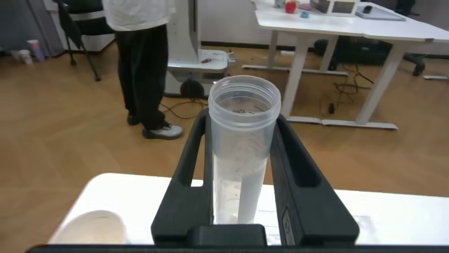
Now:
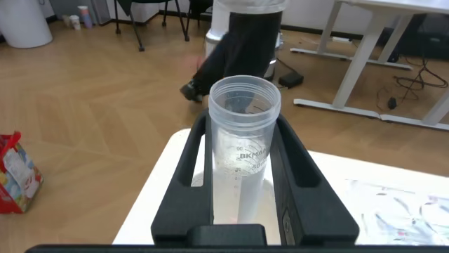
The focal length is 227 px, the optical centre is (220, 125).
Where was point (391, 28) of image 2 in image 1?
[325, 39]
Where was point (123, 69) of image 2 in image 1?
[79, 101]
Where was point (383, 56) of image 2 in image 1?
[323, 65]
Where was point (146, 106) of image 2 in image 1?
[103, 136]
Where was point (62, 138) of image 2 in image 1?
[15, 180]
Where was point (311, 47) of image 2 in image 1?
[262, 62]
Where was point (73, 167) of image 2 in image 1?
[28, 209]
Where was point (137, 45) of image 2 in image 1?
[92, 75]
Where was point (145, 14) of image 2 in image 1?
[100, 43]
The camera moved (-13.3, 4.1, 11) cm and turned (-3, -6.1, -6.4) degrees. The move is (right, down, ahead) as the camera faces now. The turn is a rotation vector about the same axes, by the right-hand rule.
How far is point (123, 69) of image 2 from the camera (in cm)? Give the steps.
Same point in image 1: (79, 101)
Lens distortion: small
With the camera's turn undone = (79, 101) rotated by (3, 6.1, 6.4) degrees = (113, 77)
Disparity in x = 113 - 123 = -10 px
Pixels from centre = 113 - 220 = -107 px
Depth = (focal length * move right - pixels from centre * move ahead) / disparity = (227 * (-13.3) - (-107) * 11) / (-10) = (-3019.1 - (-1177)) / (-10) = -1842.1 / (-10) = 184.2 cm
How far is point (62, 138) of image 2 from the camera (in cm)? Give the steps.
Same point in image 1: (15, 180)
Lens distortion: small
With the camera's turn undone = (15, 180) rotated by (3, 6.1, 6.4) degrees = (53, 144)
Disparity in x = 53 - 62 = -9 px, too small to triangulate
Estimated depth ~ 124.4 cm
